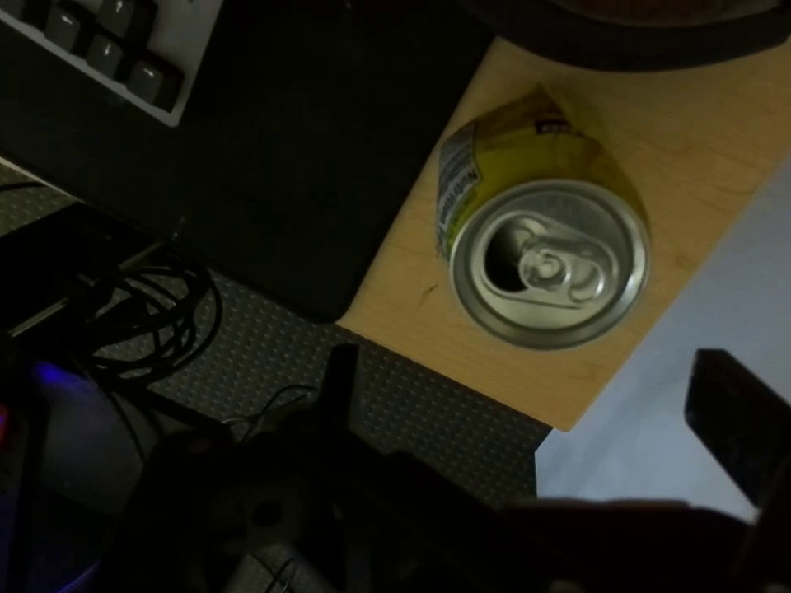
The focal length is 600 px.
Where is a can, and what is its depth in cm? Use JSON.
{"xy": [543, 240], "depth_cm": 16.6}
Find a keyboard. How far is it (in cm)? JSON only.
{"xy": [133, 42], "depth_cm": 24.8}
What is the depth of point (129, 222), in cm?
31.5
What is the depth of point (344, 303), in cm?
32.0
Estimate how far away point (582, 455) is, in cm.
110.9
